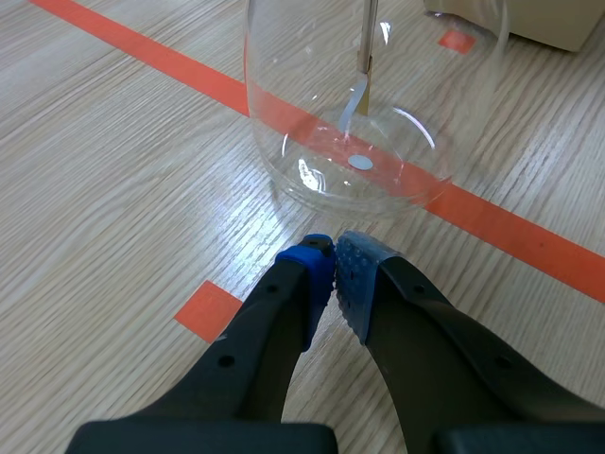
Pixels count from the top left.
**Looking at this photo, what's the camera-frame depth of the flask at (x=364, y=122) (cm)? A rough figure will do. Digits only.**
19

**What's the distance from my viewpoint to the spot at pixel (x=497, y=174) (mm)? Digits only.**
171

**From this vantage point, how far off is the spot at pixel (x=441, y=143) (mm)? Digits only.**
183

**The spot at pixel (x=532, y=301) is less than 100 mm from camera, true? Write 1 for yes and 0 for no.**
0

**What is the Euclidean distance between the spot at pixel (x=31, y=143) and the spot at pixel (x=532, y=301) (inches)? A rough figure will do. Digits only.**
10

